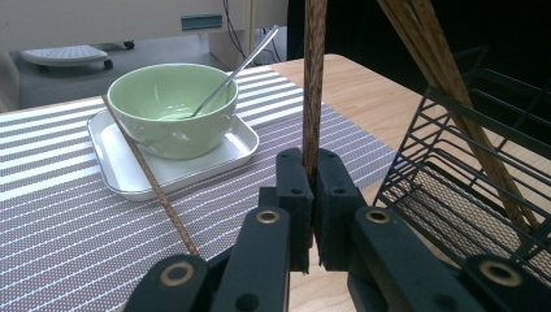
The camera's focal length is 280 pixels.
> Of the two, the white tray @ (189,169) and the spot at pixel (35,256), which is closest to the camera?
Of the white tray @ (189,169) and the spot at pixel (35,256), nearest the camera position is the spot at pixel (35,256).
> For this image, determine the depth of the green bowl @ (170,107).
Measured from the camera, the green bowl @ (170,107) is 32.2 cm away.
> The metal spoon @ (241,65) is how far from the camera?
The metal spoon @ (241,65) is at a depth of 30.1 cm.
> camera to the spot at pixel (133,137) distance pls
The depth of the spot at pixel (133,137) is 26.0 cm.
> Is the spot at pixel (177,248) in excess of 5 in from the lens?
Yes
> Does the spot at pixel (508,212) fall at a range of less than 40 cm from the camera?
Yes
